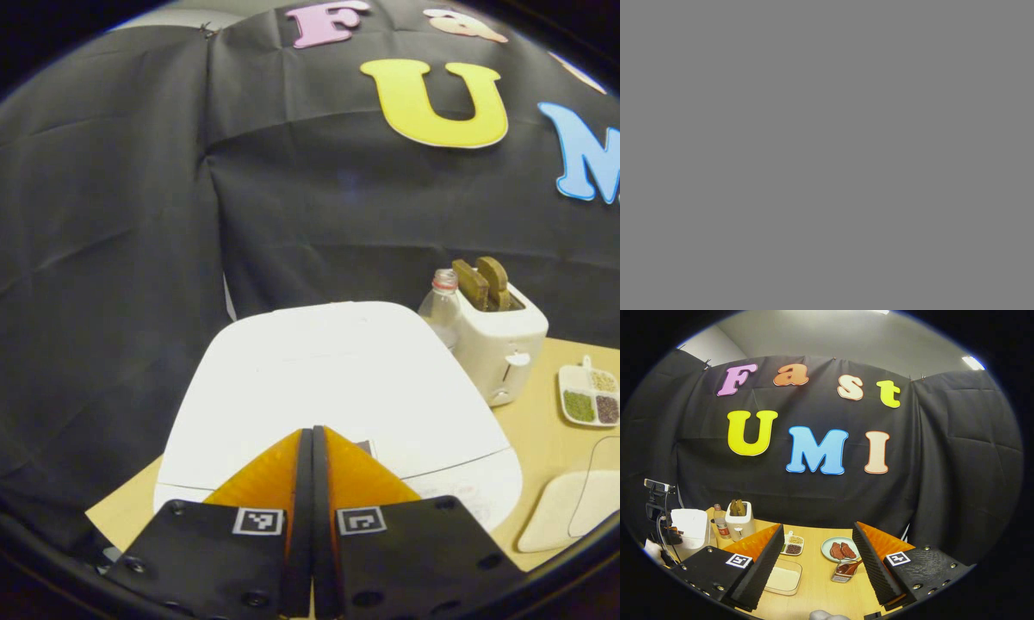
What is the distance between the camera and pixel [881, 559] (mm)? No need to be exact. Answer: Somewhere near 68 mm.
Range to pixel [846, 449] (mm)? No need to be exact. Answer: Estimated at 801 mm.
Which is closer: pixel [778, 411], pixel [831, 546]? Answer: Looks like pixel [831, 546].
Give me the depth of pixel [865, 501]. (in mm) No need to be exact. Answer: About 841 mm from the camera.
Say which is more distant from the camera: pixel [795, 531] or pixel [903, 407]. Answer: I'd go with pixel [903, 407].
